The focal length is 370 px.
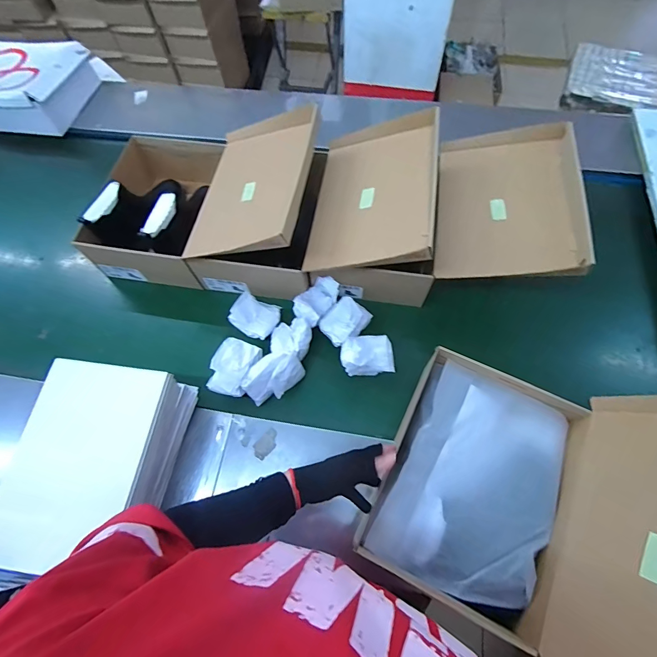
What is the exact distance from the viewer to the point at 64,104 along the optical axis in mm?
1088

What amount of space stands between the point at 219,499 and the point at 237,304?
1.410ft

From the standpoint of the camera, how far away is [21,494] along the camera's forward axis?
0.599m

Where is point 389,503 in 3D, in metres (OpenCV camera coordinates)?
(0.092, 0.262, 0.553)

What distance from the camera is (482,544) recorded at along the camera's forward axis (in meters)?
0.539

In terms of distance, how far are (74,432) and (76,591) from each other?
510 millimetres

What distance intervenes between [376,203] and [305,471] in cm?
52.5

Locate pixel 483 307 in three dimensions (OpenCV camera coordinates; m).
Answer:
(0.356, -0.049, 0.853)

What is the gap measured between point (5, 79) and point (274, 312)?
3.644 ft

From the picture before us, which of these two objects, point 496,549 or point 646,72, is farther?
point 646,72

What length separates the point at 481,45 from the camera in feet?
7.120

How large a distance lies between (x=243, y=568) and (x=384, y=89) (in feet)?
6.707

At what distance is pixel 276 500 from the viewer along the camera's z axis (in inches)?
18.96

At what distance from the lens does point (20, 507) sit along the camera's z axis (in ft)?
1.967

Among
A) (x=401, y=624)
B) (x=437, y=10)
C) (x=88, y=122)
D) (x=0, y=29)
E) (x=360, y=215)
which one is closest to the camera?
(x=401, y=624)

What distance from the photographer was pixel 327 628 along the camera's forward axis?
23.9 centimetres

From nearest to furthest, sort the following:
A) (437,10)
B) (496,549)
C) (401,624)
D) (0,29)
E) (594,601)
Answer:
(401,624) → (594,601) → (496,549) → (437,10) → (0,29)

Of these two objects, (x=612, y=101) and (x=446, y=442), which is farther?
(x=612, y=101)

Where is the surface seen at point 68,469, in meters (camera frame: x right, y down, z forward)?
(-0.455, 0.247, 0.647)

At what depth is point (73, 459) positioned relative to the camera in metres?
0.653

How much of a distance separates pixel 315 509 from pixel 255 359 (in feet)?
0.971

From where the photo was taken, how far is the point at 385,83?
171.9 centimetres

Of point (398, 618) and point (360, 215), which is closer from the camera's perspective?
point (398, 618)
